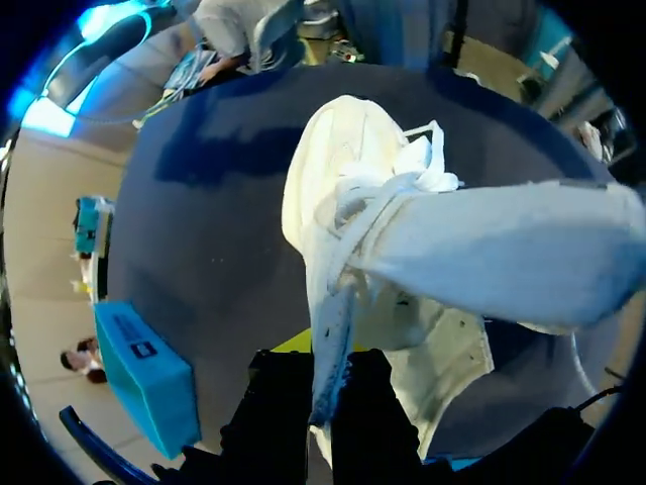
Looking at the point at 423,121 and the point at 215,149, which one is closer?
the point at 423,121

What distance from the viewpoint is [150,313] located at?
0.396 m

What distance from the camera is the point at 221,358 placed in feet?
1.031

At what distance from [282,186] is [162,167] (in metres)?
0.403

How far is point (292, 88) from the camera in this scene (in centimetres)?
30.8

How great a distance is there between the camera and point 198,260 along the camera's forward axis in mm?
341

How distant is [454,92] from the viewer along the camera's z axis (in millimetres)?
221

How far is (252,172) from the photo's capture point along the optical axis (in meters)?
0.314

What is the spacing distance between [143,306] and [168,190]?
31.5cm

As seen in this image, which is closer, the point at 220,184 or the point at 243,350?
the point at 243,350

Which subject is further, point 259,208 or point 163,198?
point 163,198

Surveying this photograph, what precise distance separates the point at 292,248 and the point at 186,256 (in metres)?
0.232

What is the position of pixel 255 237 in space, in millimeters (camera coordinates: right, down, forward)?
(-96, -14, 303)

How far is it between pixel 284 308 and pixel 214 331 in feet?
0.510

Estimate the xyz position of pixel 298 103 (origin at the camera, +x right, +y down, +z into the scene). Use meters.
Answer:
(-0.039, -0.243, 0.300)

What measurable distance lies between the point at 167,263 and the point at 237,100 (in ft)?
1.245

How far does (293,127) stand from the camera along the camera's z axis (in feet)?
0.978

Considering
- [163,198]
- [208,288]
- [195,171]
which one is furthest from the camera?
[163,198]

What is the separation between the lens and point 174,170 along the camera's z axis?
0.394 metres

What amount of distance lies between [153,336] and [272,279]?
1.273ft

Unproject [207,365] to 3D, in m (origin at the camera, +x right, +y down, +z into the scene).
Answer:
(-0.221, 0.228, 0.326)

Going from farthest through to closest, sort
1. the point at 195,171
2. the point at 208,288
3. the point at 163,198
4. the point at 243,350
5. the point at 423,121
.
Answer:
the point at 163,198 > the point at 195,171 > the point at 208,288 > the point at 243,350 > the point at 423,121

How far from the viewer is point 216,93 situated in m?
0.378
